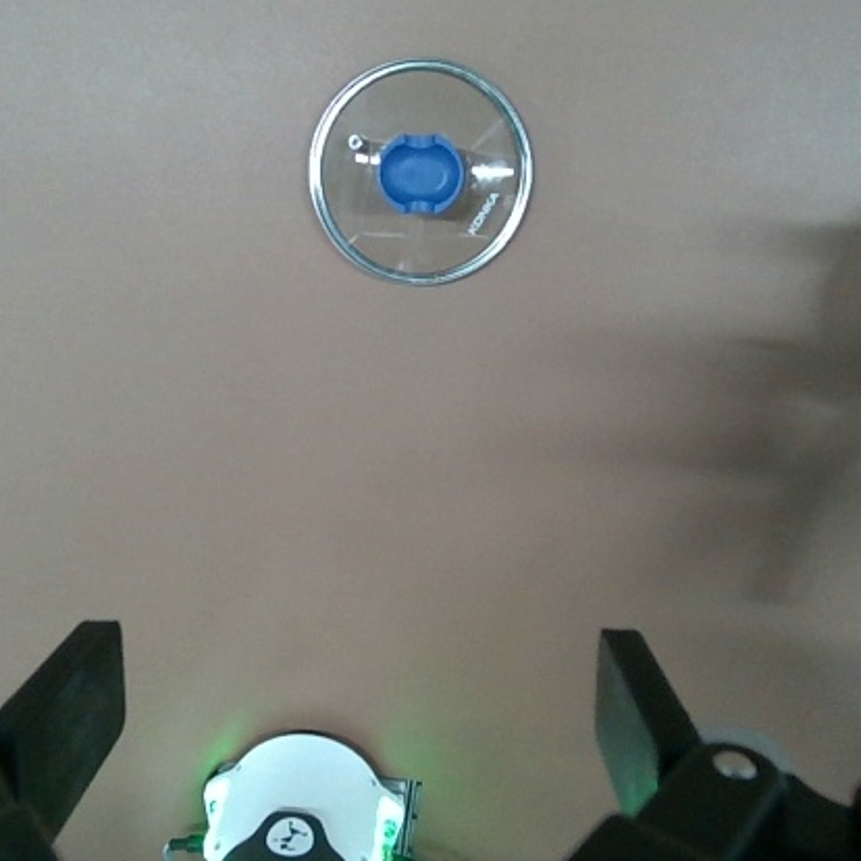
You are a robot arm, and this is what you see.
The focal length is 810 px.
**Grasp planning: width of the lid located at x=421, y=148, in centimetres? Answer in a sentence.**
The width across the lid located at x=421, y=148 works out to 17.2 centimetres.

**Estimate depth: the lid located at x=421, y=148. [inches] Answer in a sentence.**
Seen from the camera, the lid located at x=421, y=148 lies at a depth of 22.5 inches.

